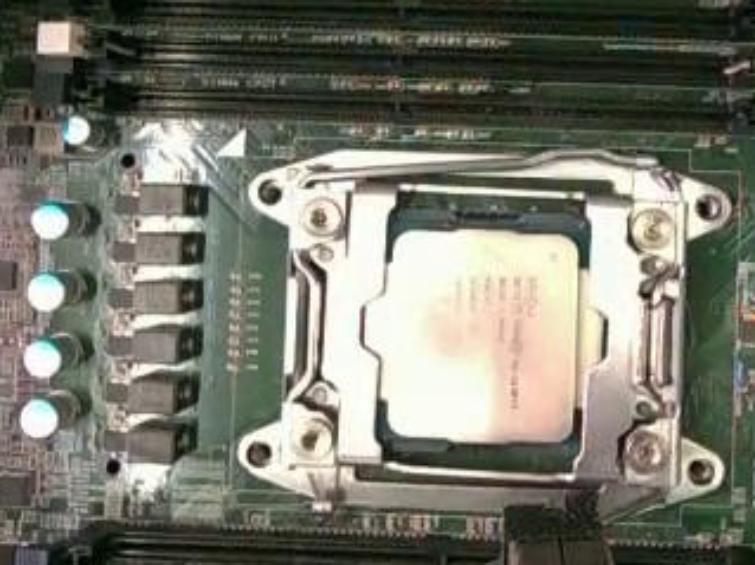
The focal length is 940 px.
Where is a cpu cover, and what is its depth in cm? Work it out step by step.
Pixel: (626, 341)
Endpoints: (288, 325), (685, 336)
Size in pixels = sqrt((685 - 288)**2 + (336 - 325)**2) = 397 px
True size ~ 8.3 cm
Distance from the camera = focal length * true size / size in pixels = 940 * 8.3 / 397 = 19.7 cm
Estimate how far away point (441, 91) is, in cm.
20.2
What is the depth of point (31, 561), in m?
0.18
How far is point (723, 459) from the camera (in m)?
0.20
